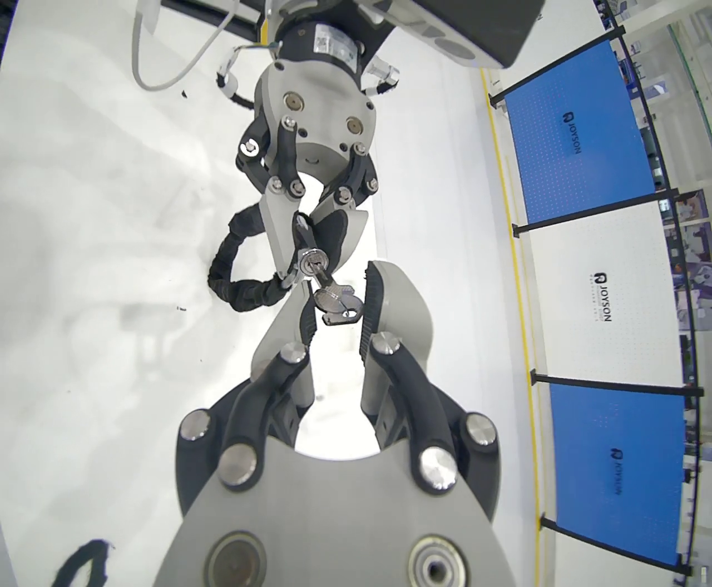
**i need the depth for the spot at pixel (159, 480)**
33 centimetres

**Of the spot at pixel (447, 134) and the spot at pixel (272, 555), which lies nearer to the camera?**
the spot at pixel (272, 555)

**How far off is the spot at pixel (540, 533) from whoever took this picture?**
241 centimetres

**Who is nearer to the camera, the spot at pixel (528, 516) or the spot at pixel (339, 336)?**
the spot at pixel (339, 336)

